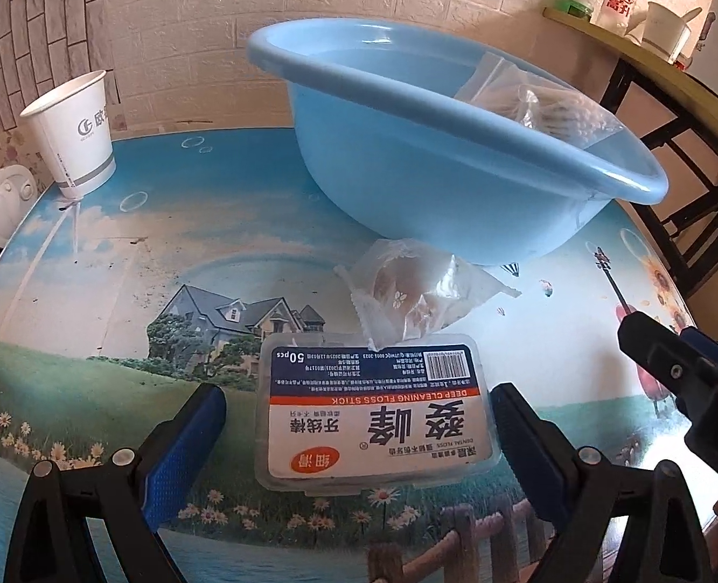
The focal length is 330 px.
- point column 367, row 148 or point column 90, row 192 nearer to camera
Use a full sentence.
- Measured from the camera, the closer of point column 367, row 148 and point column 90, row 192 is point column 367, row 148.
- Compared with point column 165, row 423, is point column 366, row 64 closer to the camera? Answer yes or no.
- No.
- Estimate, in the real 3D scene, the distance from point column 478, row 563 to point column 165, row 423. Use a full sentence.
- The estimated distance from point column 165, row 423 to point column 478, row 563 is 12cm.
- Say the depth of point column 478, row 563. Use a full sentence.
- The camera sees point column 478, row 563 at a depth of 9cm.
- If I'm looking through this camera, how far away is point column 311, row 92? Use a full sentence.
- From the viewpoint of this photo, point column 311, row 92 is 11cm away.
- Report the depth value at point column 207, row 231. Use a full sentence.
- Relative to the camera, point column 207, row 231 sits at a depth of 17cm.
